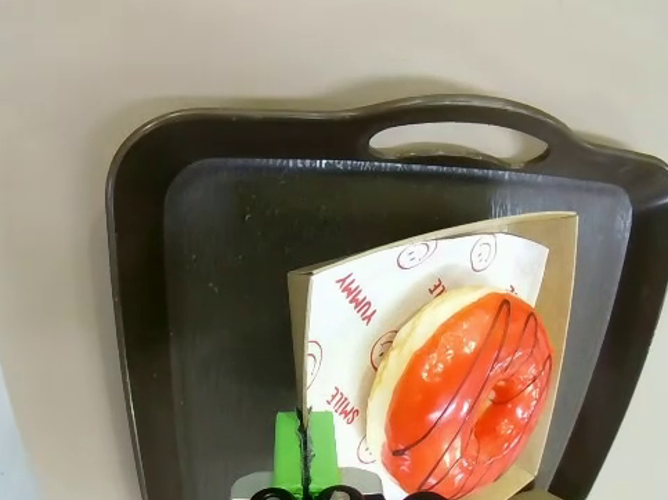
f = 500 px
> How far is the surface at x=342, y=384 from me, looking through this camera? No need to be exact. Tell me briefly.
It's 15 cm away.
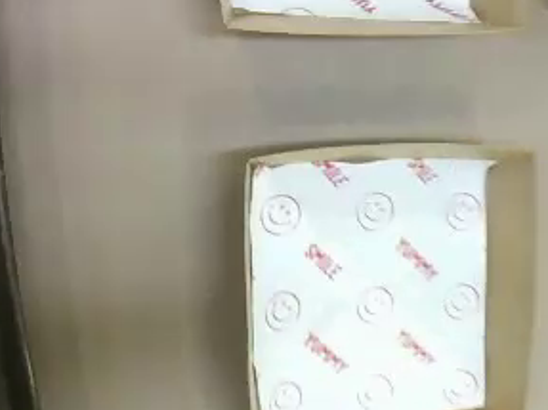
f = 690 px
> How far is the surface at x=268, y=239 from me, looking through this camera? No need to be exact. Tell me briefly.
It's 30 cm away.
